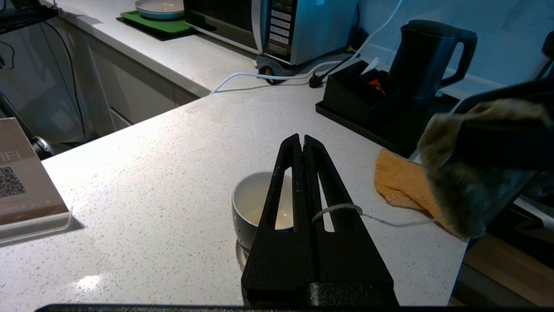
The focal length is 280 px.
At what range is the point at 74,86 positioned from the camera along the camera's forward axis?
1523 mm

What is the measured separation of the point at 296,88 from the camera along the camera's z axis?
760 mm

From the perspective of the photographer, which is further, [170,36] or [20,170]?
[170,36]

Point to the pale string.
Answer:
(340,206)

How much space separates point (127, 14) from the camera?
107.4 cm

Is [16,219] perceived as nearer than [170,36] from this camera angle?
Yes

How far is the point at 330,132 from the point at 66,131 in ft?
5.460

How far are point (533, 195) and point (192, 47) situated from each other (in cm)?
179.4

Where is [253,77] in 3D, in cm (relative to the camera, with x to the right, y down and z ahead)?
(-6.2, -22.5, 78.5)

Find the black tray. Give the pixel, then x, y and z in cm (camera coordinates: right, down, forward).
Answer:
(368,117), at (19.3, -8.7, 59.0)

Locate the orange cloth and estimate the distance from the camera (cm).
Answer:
[400, 182], 47.8 cm

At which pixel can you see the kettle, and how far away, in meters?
(426,56), 0.661 meters

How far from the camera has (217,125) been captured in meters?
0.596

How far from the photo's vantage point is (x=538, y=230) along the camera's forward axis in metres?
1.367

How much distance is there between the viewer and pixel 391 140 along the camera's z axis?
590 millimetres

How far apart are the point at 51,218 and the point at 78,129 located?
1.570m

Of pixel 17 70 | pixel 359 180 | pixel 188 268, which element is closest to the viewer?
pixel 188 268

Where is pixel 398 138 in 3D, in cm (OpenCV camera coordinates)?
(26.1, -4.2, 59.7)

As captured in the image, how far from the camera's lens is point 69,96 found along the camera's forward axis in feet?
5.047

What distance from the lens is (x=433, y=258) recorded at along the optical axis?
1.303 ft

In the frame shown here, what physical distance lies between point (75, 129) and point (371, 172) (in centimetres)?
177.6
